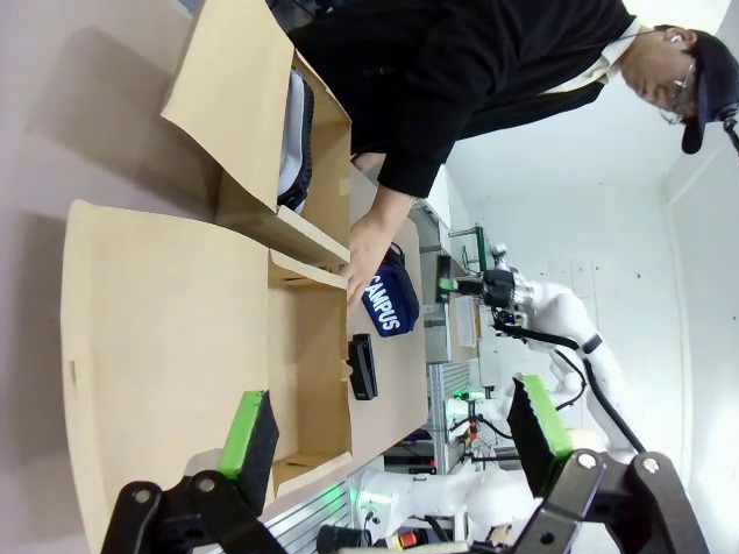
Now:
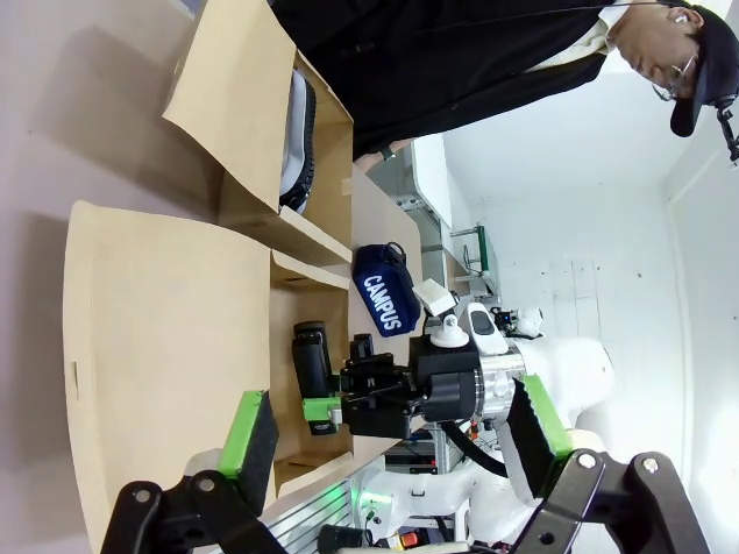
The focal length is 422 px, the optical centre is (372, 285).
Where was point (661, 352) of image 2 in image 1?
[660, 352]
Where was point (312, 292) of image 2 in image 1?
[310, 292]
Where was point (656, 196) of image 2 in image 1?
[655, 196]
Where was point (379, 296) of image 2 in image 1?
[378, 296]
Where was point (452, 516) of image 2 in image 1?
[451, 516]
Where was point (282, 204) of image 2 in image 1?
[280, 203]
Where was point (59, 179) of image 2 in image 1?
[58, 179]
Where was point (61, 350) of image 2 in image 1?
[59, 350]
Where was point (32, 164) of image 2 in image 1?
[30, 164]
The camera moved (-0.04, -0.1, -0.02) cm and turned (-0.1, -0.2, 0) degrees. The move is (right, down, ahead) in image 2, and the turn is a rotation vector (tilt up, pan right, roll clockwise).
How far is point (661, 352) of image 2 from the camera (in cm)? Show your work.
Same point in image 1: (660, 352)
Lens distortion: too large to triangulate
Depth: about 294.1 cm
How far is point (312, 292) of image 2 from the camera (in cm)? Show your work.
Same point in image 1: (310, 292)
Lens distortion: small
Without the rotation = (310, 292) rotated by (0.1, 0.2, 0) degrees = (312, 291)
Disparity in y = 291 - 292 = -1 px, too small to triangulate
Depth: about 59.0 cm
